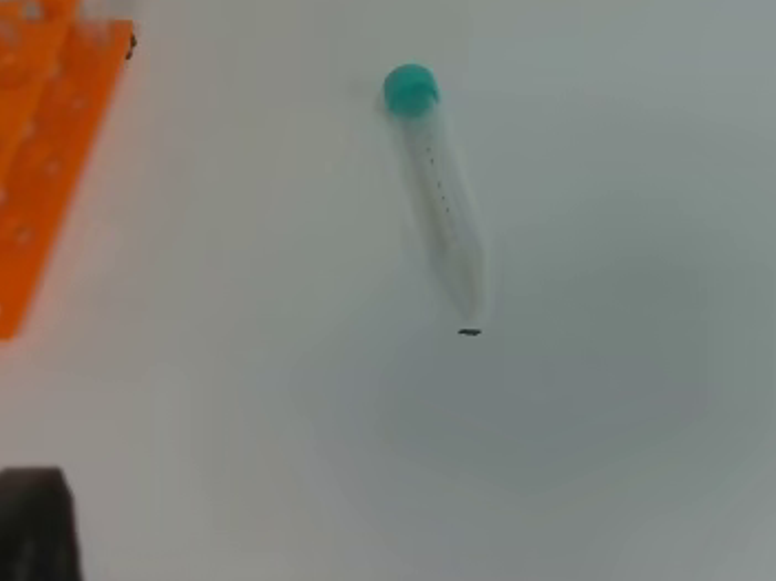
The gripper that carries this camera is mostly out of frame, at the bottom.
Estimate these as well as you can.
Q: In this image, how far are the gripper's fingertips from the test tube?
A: 39.4 centimetres
